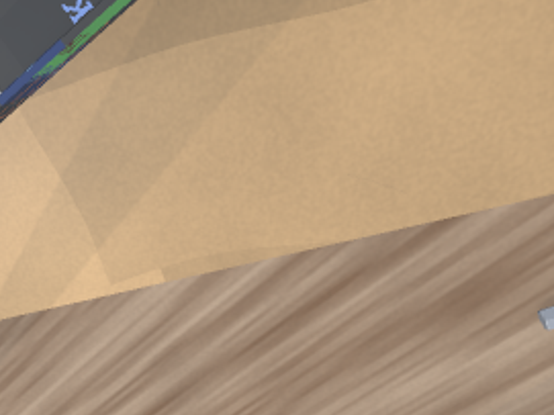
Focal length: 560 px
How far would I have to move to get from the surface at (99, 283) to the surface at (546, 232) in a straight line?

Approx. 65 millimeters

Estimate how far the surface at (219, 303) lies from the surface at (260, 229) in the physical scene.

Approx. 15 millimeters

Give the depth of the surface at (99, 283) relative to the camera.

Approx. 88 millimeters

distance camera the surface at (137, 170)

Approx. 83 millimeters

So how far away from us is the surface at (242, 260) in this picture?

Approx. 88 millimeters

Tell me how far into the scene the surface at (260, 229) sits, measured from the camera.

Approx. 87 millimeters

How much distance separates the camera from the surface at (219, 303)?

Approx. 92 millimeters

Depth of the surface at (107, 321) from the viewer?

Approx. 92 millimeters

